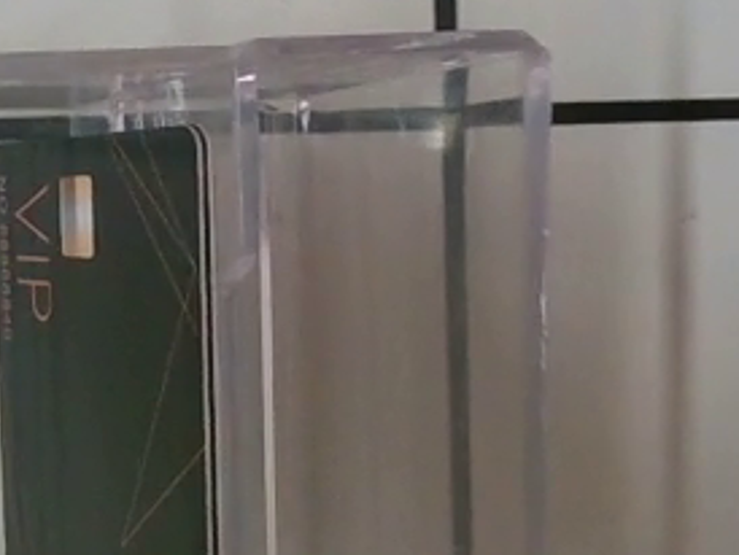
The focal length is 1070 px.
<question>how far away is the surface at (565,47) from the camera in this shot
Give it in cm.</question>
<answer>18.4 cm.</answer>
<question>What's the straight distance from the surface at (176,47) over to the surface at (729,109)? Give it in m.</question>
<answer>0.096 m.</answer>
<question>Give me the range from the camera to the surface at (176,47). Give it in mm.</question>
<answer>168 mm.</answer>
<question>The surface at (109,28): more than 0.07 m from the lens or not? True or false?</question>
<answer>True.</answer>
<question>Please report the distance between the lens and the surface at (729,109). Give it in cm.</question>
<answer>19.2 cm.</answer>
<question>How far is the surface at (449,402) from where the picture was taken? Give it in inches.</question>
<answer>7.2 in.</answer>
